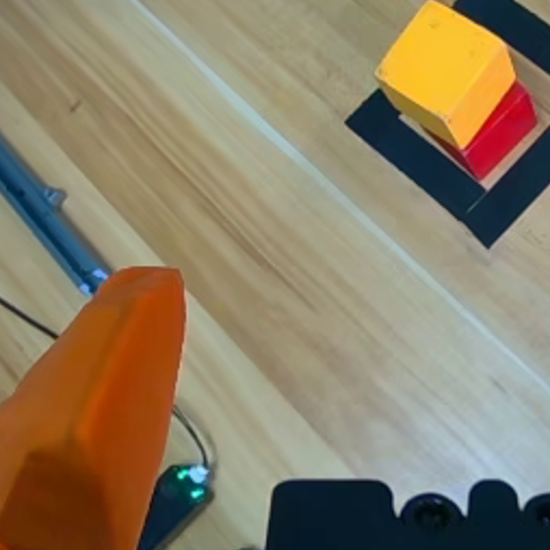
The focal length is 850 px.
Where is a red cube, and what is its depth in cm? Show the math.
Location: (509, 124)
Edges: (459, 159), (526, 92)
Size in pixels = √((526 − 459)² + (159 − 92)²) = 95 px
Physical size ≈ 4.2 cm
Distance from the camera = focal length × physical size / size in pixels = 850 × 4.2 / 95 = 37.6 cm
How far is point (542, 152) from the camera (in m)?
0.403
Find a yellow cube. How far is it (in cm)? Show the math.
Location: (447, 74)
Edges: (401, 38), (495, 108)
Size in pixels = √((495 − 401)² + (108 − 38)²) = 117 px
Physical size ≈ 4.9 cm
Distance from the camera = focal length × physical size / size in pixels = 850 × 4.9 / 117 = 35.6 cm
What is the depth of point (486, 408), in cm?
38.4
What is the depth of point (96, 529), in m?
0.103
